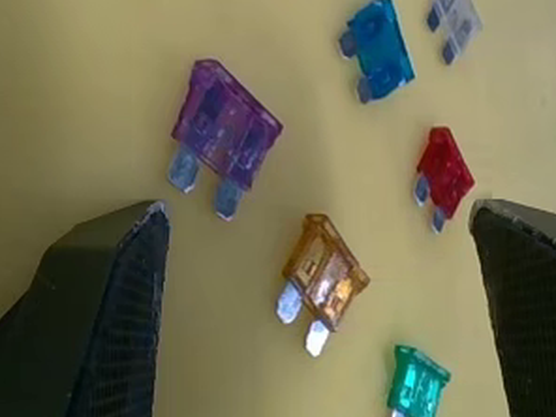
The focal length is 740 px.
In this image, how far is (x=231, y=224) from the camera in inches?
4.63

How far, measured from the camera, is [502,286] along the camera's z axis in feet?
0.31

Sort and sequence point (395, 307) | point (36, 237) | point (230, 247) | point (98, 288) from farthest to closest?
point (395, 307) > point (230, 247) > point (36, 237) > point (98, 288)

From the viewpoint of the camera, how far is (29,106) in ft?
0.30

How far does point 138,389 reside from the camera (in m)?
0.08

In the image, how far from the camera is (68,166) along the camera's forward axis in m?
0.10

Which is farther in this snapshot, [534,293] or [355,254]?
[355,254]

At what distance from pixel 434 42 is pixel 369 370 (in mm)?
78

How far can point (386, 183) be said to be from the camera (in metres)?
0.15

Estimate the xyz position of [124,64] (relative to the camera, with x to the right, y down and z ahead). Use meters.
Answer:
(-0.022, -0.020, 0.102)

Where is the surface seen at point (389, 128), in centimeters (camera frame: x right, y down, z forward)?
(2.3, -1.7, 15.6)

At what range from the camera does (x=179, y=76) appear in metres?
0.11

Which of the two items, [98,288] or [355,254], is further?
[355,254]

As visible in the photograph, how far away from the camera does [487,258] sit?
10.0cm

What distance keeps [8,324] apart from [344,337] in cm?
8.3

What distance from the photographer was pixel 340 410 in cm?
13.8

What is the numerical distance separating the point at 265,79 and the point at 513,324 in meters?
0.06

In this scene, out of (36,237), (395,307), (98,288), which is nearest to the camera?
(98,288)

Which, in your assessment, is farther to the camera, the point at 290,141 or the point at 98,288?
the point at 290,141

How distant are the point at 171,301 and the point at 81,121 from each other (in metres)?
0.03

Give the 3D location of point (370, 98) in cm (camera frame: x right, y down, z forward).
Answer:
(1.8, -2.2, 14.8)

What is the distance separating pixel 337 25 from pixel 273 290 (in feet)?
0.17
